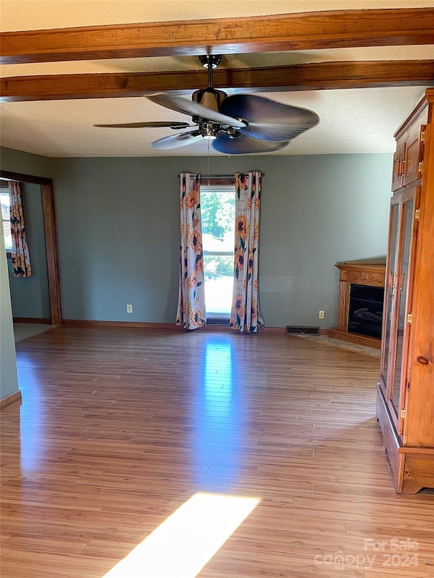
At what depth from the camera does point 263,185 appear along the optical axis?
5.62 metres

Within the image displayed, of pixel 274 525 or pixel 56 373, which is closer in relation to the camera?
pixel 274 525

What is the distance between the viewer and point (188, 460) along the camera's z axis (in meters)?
2.71

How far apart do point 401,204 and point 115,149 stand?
382 centimetres

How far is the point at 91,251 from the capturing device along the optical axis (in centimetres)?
614

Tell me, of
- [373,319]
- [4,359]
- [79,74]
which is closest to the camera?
[79,74]

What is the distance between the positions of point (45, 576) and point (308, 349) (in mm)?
3771

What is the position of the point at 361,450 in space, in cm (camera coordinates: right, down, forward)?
(97, 109, 281)

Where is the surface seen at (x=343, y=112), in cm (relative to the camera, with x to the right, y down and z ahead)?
(105, -147, 346)

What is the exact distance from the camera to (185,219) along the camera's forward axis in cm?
567

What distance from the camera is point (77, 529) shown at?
2.12m

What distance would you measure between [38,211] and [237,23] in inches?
198

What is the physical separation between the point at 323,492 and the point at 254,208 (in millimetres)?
3865

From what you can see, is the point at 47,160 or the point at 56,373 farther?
the point at 47,160

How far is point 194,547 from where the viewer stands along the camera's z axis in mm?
2000

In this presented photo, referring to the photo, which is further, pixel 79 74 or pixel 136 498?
pixel 79 74

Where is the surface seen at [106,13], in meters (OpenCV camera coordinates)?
(-0.52, -1.31, 1.99)

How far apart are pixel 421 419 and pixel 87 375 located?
3107mm

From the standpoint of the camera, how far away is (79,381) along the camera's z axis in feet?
13.4

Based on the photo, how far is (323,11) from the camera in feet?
6.48

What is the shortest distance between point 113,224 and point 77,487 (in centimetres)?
421

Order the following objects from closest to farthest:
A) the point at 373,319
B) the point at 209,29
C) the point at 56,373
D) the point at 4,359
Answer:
1. the point at 209,29
2. the point at 4,359
3. the point at 56,373
4. the point at 373,319

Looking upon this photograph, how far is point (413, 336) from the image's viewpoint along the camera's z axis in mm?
2320
